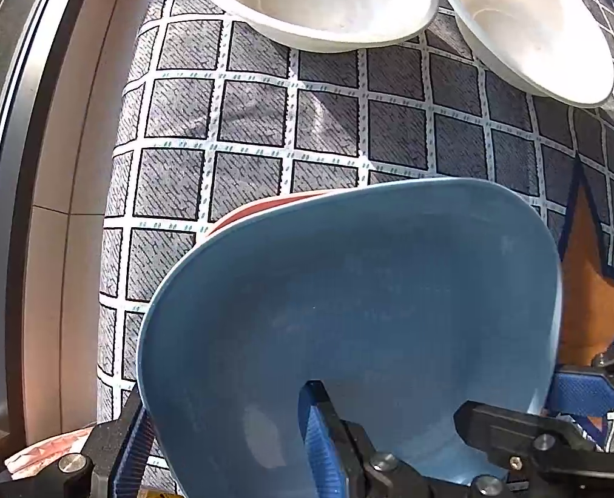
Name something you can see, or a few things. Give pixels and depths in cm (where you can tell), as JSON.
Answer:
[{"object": "checked tablecloth", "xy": [250, 116], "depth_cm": 19.5}, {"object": "blue plate", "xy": [357, 307]}, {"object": "pink plate", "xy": [267, 205]}]

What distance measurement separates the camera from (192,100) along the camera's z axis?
0.192m

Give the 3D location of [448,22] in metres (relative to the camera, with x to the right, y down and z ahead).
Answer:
(0.108, -0.160, 0.219)

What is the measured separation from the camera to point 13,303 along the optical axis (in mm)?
566

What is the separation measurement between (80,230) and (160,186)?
0.731 meters

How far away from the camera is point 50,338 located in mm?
723

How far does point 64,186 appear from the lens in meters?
0.754

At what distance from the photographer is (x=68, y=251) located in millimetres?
761

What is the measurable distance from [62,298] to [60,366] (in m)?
0.174

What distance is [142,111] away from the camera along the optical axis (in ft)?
0.623

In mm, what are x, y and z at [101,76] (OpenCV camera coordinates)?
(-504, -474, 803)

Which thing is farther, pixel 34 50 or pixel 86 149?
pixel 86 149

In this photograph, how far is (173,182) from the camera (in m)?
0.189

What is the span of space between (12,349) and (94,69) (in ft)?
2.418

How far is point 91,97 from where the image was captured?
79.5 centimetres
